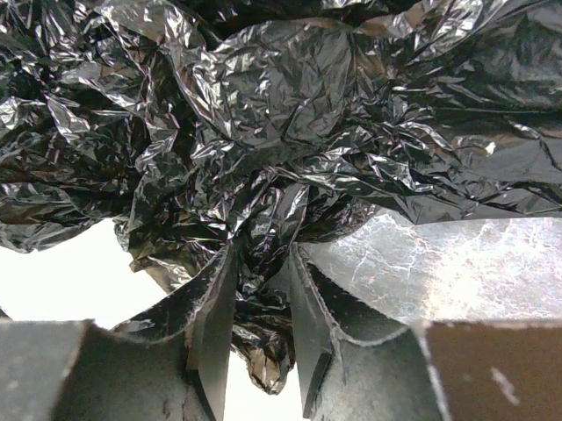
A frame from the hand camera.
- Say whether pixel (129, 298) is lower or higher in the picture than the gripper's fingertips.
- Lower
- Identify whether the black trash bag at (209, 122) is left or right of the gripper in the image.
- Left
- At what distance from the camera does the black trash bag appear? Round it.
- Roughly 4 in
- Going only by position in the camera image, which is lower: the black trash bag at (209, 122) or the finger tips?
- The finger tips
